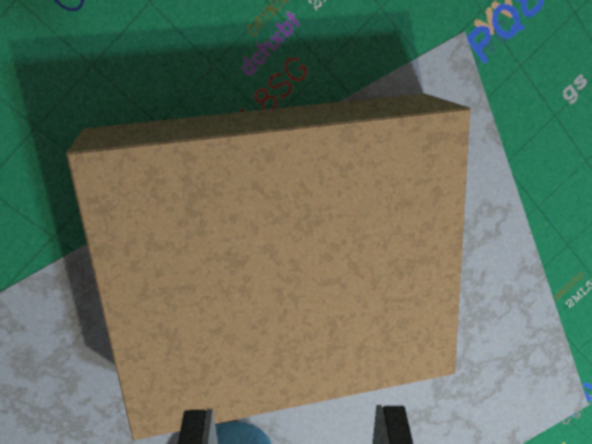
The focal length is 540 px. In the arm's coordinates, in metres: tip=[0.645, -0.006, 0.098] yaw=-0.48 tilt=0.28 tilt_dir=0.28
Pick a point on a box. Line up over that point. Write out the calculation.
Box: at (275, 253)
Spot straight below the gripper: (241, 257)
Gap right in the picture ≈ 0.013 m
Gap up in the picture ≈ 0.000 m
Picture right, in the arm's axes = (cos(yaw), sin(yaw)) = (cos(-0.48), sin(-0.48)) = (0.887, -0.462)
Picture up, in the arm's axes = (-sin(yaw), cos(yaw)) = (0.462, 0.887)
Move = gap right × picture right + gap up × picture up = 0.013 × (0.887, -0.462) + 0.000 × (0.462, 0.887) = (0.012, -0.006) m
New position = tip + move = (0.645, -0.006) + (0.012, -0.006) = (0.657, -0.012) m
Length of the move = √(0.012² + (-0.006)²) = 0.013 m
Already lined up (within 0.02 m)? 0.013 < 0.02, so yes
